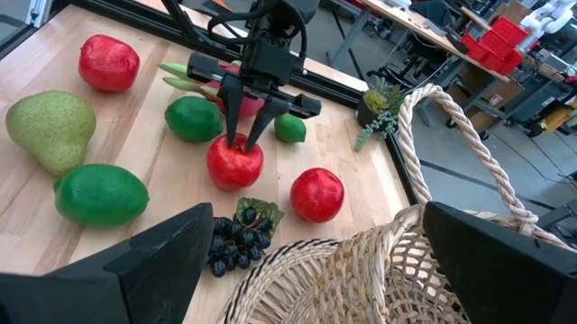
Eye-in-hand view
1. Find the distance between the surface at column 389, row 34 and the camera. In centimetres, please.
408.6cm.
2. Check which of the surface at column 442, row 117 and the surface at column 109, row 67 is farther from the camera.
The surface at column 442, row 117.
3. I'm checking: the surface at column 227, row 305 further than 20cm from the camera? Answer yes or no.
Yes.
